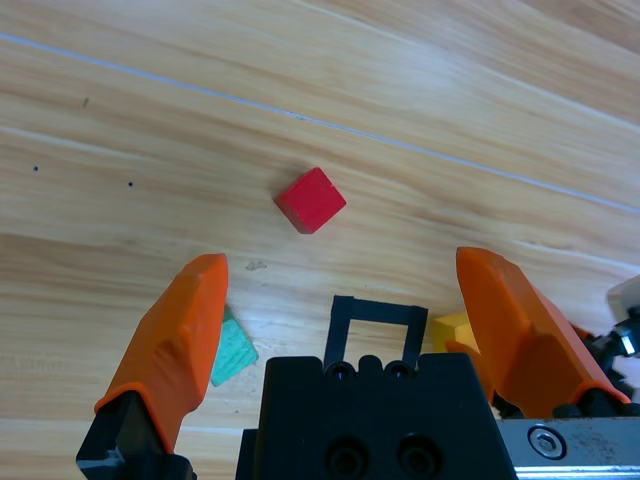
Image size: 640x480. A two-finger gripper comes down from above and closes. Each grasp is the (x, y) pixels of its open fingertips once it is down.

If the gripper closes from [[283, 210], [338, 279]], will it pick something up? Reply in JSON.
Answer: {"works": false, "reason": "finger_hits_object"}

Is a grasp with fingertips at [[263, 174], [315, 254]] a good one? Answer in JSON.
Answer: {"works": true}

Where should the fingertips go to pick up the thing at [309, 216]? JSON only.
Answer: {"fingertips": [[269, 189], [333, 224]]}

